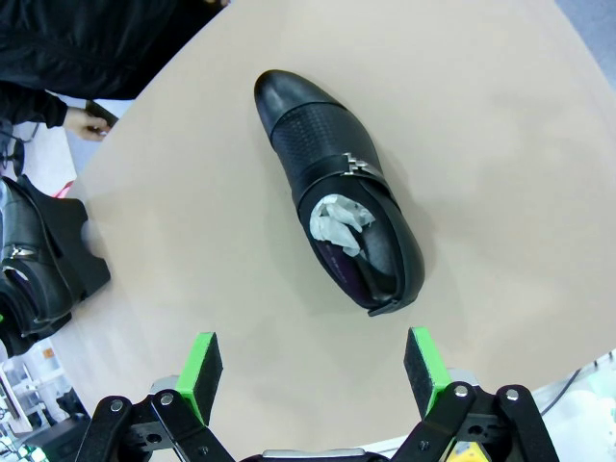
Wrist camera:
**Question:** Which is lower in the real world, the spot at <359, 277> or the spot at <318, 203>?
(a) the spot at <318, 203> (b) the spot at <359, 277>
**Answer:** b

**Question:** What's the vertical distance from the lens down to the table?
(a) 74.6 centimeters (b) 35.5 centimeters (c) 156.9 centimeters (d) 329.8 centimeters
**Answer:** b

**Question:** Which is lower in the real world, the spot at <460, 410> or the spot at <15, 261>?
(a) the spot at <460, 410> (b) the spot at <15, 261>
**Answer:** b

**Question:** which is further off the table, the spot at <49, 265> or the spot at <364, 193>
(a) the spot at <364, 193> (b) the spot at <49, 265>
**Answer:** b

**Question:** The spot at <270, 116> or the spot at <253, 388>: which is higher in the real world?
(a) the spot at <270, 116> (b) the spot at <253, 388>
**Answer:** a

